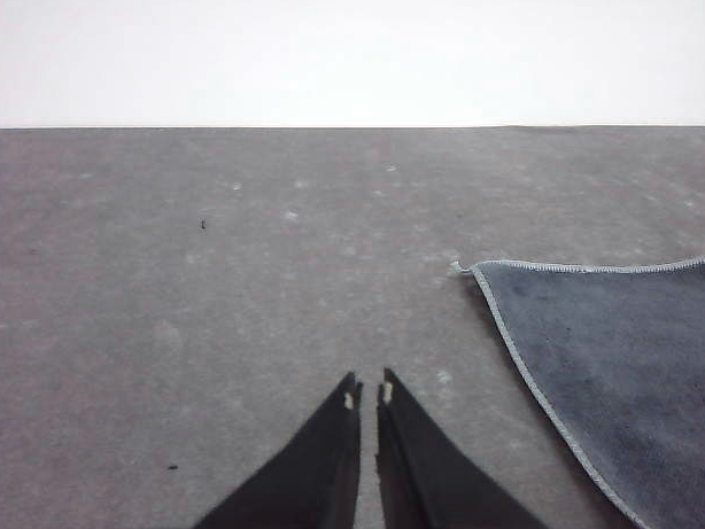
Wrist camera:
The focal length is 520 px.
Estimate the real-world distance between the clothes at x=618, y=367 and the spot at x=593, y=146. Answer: Somewhere around 0.501 m.
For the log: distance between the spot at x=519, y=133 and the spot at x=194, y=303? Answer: Approximately 0.584 m.
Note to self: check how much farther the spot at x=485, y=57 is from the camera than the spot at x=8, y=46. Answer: Close to 0.110 m.
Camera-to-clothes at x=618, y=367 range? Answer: Somewhere near 0.323 m.
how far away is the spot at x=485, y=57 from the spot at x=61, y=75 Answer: Somewhere around 0.536 m.
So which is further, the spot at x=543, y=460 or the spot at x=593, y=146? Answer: That would be the spot at x=593, y=146.
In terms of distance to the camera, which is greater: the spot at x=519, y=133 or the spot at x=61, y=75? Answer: It would be the spot at x=519, y=133.
